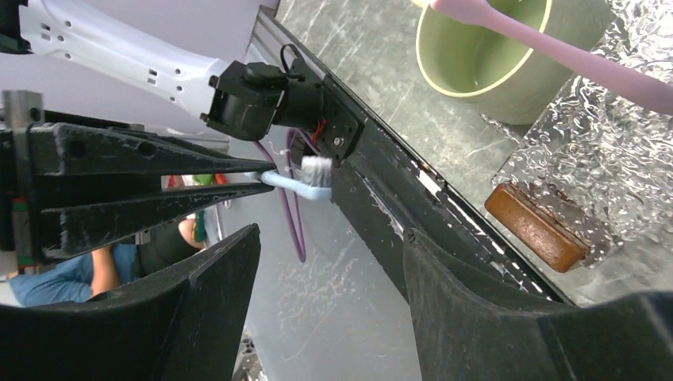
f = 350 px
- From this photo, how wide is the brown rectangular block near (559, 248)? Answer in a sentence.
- To grasp the brown rectangular block near (559, 248), the gripper must open about 2.0 cm.
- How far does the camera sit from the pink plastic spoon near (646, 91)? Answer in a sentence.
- The z-distance from the camera to the pink plastic spoon near (646, 91) is 16.2 cm.
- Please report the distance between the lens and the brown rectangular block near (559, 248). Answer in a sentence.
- The distance from the camera to the brown rectangular block near (559, 248) is 18.4 cm.
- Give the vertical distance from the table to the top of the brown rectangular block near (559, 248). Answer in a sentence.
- Measured up from the table, the highest point of the brown rectangular block near (559, 248) is at 7.9 cm.
